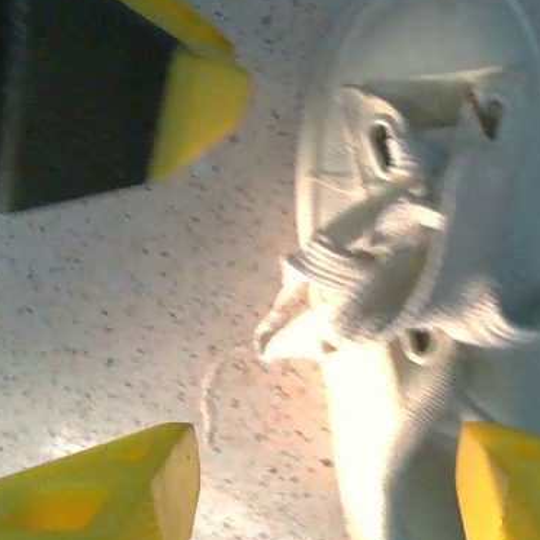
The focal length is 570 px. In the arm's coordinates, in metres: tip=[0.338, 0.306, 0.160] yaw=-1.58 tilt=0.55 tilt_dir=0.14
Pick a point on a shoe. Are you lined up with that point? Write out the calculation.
Shoe: pixel (433, 177)
Spot straight below the gripper: (349, 379)
Gap right in the picture ≈ 0.026 m
Gap up in the picture ≈ 0.061 m
Picture right, in the arm's axes = (cos(yaw), sin(yaw)) = (cos(-1.58), sin(-1.58)) = (-0.009, -1.000)
Picture up, in the arm's axes = (-sin(yaw), cos(yaw)) = (1.000, -0.009)
Move = gap right × picture right + gap up × picture up = 0.026 × (-0.009, -1.000) + 0.061 × (1.000, -0.009) = (0.061, -0.027) m
Goal = tip + move = (0.338, 0.306) + (0.061, -0.027) = (0.399, 0.279) m
Distance to move = √(0.061² + (-0.027)²) = 0.067 m
Lined up (within 0.02 m)? 0.067 ≥ 0.02, so no
